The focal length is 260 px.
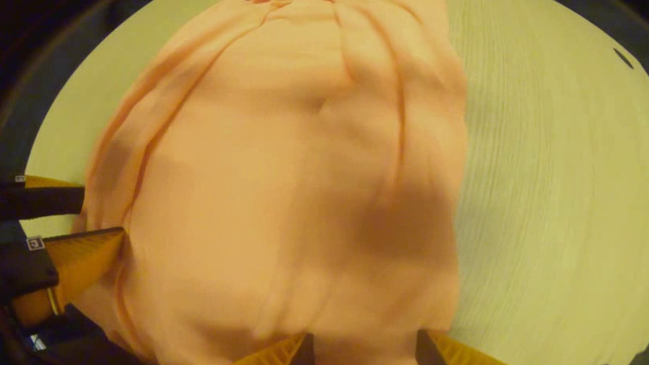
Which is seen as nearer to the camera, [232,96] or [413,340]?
[413,340]

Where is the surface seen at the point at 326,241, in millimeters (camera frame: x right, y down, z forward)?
(0, 31, 116)

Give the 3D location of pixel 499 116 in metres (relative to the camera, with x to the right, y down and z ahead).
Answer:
(0.098, -0.050, 0.120)

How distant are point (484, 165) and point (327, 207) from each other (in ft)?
0.281

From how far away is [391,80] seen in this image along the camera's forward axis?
4.93 inches

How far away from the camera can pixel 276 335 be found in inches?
4.37

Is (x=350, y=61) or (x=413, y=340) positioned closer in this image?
(x=413, y=340)

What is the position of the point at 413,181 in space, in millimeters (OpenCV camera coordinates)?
(41, -1, 114)

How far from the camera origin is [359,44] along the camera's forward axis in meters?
0.135

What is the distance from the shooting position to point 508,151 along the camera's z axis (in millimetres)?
116

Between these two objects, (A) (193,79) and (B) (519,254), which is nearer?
(B) (519,254)

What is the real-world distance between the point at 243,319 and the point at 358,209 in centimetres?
9.0

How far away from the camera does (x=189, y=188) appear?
130 mm

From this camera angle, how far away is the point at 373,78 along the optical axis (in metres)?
0.127

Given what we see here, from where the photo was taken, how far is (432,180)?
114 mm

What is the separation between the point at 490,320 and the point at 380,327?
0.202 ft

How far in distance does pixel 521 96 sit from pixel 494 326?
0.162m

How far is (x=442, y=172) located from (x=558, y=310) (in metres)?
0.129

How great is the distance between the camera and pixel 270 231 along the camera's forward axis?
0.120 metres

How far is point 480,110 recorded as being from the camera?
122 mm

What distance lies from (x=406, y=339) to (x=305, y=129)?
0.135 m
